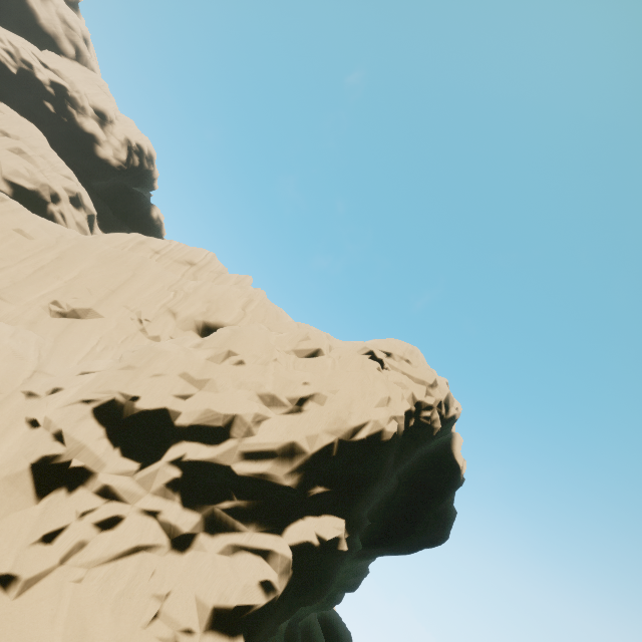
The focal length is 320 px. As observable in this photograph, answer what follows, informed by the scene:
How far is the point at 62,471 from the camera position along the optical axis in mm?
10656

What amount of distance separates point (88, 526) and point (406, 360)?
15.4 meters

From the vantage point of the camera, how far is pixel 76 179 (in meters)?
62.2

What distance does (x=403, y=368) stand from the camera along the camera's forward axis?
17.7m

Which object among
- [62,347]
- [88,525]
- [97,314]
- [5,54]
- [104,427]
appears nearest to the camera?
[88,525]

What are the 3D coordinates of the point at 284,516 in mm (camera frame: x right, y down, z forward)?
(-1317, 7018, 11547)

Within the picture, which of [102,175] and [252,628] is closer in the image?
[252,628]

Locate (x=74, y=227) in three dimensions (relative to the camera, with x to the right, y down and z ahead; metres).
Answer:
(-45.10, -17.18, 58.78)

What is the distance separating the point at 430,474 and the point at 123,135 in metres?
97.1

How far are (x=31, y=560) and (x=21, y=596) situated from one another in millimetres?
775

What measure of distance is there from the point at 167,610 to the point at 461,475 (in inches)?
679

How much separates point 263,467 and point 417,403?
863 centimetres

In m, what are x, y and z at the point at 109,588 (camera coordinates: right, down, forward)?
(-6.12, 7.74, 9.30)

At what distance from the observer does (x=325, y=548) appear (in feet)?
37.1

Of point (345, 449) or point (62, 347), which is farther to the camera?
point (62, 347)

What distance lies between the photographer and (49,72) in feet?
209

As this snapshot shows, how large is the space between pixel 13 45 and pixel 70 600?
9106 cm

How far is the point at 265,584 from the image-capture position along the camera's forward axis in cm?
1039

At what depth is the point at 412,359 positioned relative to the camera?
18.8 metres

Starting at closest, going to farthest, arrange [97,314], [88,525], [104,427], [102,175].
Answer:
1. [88,525]
2. [104,427]
3. [97,314]
4. [102,175]

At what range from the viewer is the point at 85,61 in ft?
256

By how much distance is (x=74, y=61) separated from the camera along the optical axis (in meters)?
74.6

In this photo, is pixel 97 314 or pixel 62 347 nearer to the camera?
pixel 62 347
